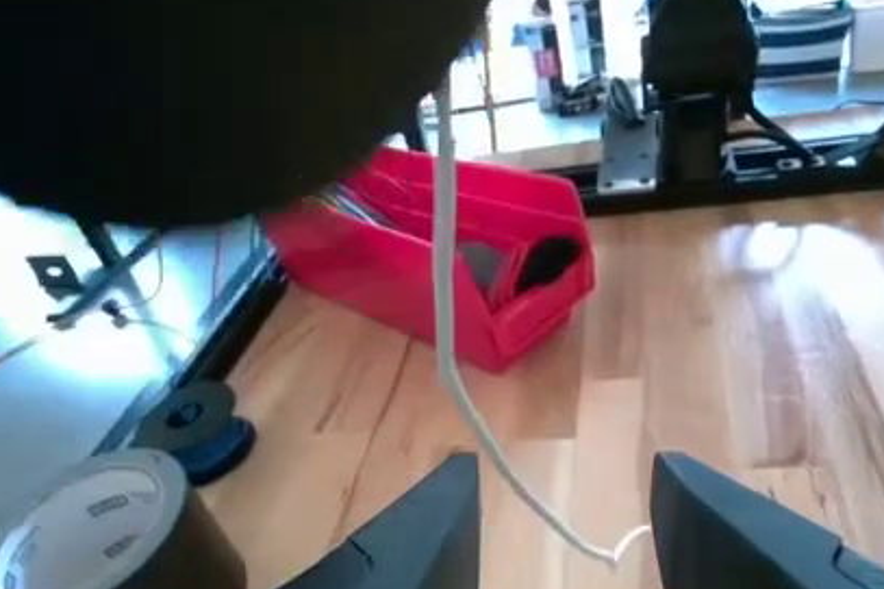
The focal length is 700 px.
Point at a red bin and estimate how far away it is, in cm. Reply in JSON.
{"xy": [357, 261], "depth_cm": 53.5}
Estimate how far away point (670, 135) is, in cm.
59.8
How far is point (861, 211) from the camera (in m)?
0.56
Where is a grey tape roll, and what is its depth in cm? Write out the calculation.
Pixel: (116, 546)
Edges: (7, 531), (220, 531)
Span in pixels = 220 − 7 = 213 px
Physical span ≈ 10.7 cm
Depth = focal length × physical span ÷ span in pixels = 700 × 10.7 ÷ 213 = 35.2 cm
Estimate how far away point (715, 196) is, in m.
0.61
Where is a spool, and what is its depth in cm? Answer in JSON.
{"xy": [194, 427], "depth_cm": 46.6}
